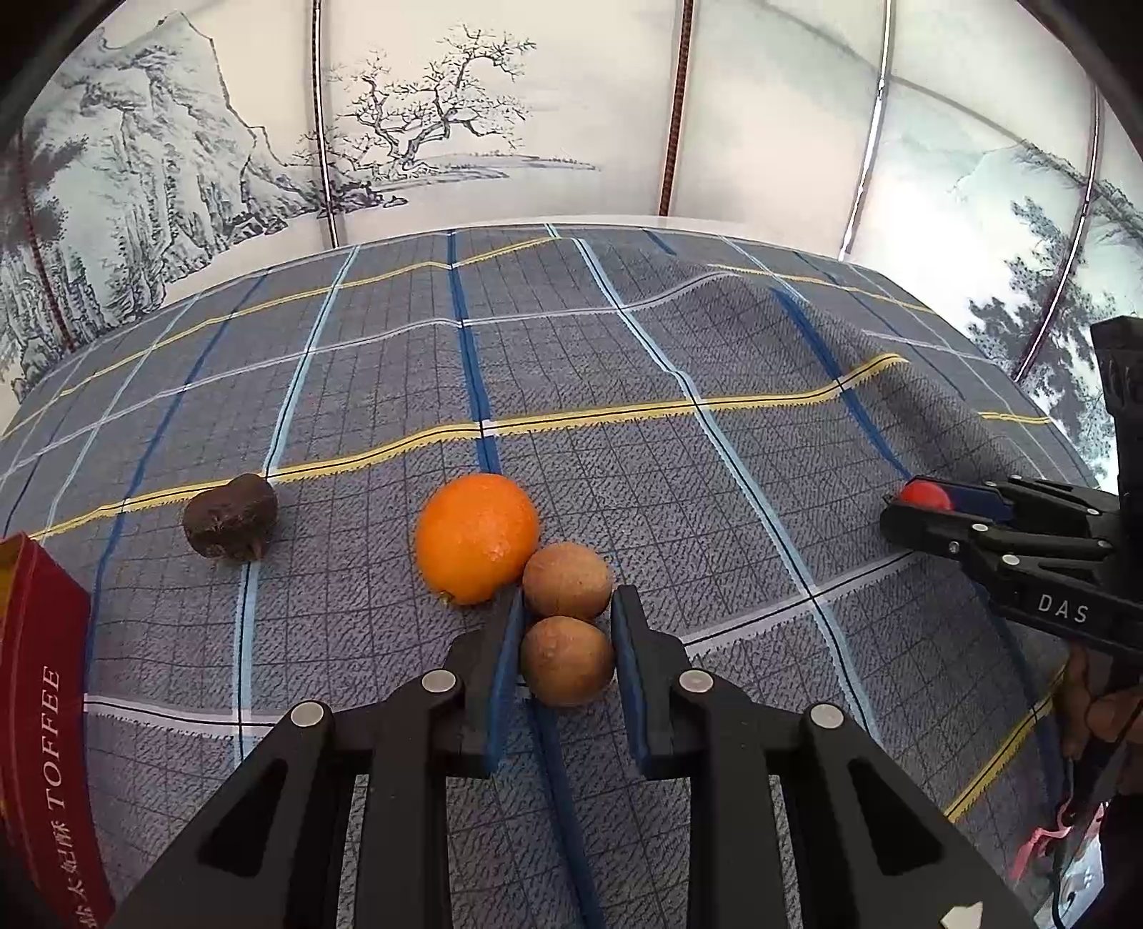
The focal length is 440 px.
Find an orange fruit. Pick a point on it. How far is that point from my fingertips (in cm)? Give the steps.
Where the fingertips would meet: pixel (568, 599), depth ≈ 13.1 cm
Orange fruit: pixel (478, 530), depth ≈ 11.9 cm
Forward = object depth − fingertip depth = 11.9 − 13.1 = -1.2 cm
Right of the fingertips ≈ -2.5 cm
Down from the fingertips ≈ -2.2 cm
Total distance = √(forward² + right² + down²) = √((-1.2)² + (-2.5)² + (-2.2)²) = 3.5 cm
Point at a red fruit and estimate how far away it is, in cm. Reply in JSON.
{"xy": [926, 494], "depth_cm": 14.6}
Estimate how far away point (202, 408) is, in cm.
19.4
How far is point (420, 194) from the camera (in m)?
0.47
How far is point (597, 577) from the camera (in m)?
0.11
